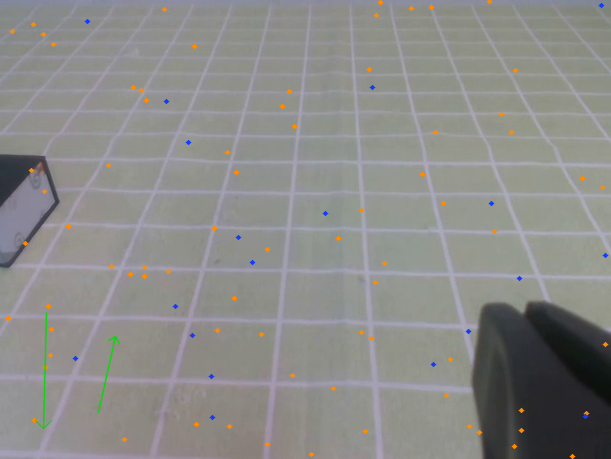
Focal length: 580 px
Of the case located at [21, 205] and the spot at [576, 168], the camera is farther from the spot at [576, 168].
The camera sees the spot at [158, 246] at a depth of 35.2 centimeters.
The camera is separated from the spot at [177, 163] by 42.2 centimeters.
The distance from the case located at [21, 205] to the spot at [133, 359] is 13.2 centimeters.
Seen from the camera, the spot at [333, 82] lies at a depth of 52.1 centimeters.
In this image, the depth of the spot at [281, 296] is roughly 31.6 centimeters.
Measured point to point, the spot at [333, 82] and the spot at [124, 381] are 34.0 centimeters apart.
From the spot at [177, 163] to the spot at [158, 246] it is 9.2 centimeters.
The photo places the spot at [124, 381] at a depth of 27.7 centimeters.
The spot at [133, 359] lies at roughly 28.7 centimeters from the camera.
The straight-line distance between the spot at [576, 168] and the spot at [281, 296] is 23.5 centimeters.
